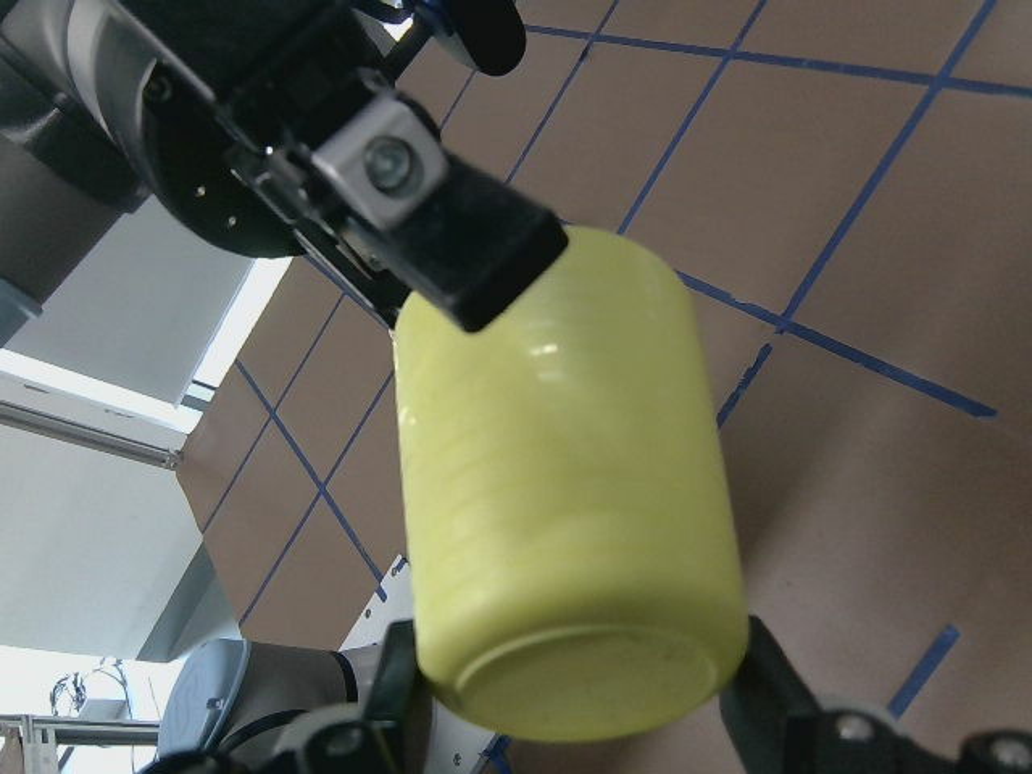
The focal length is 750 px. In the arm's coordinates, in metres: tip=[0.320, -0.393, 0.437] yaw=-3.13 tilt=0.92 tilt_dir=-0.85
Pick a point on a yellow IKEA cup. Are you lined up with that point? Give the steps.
Yellow IKEA cup: at (582, 616)
Where the gripper would land, going straight down: (574, 657)
Gap right in the picture ≈ 0.027 m
Gap up in the picture ≈ -0.001 m
Picture right, in the arm's axes = (cos(yaw), sin(yaw)) = (cos(-3.13), sin(-3.13)) = (-1.000, -0.012)
Picture up, in the arm's axes = (-sin(yaw), cos(yaw)) = (0.012, -1.000)
Move = gap right × picture right + gap up × picture up = 0.027 × (-1.000, -0.012) + (-0.001) × (0.012, -1.000) = (-0.027, 0.001) m
Goal = tip + move = (0.320, -0.393) + (-0.027, 0.001) = (0.293, -0.392) m
Length of the move = √((-0.027)² + 0.001²) = 0.027 m
Lined up (within 0.02 m)? 0.027 ≥ 0.02, so no
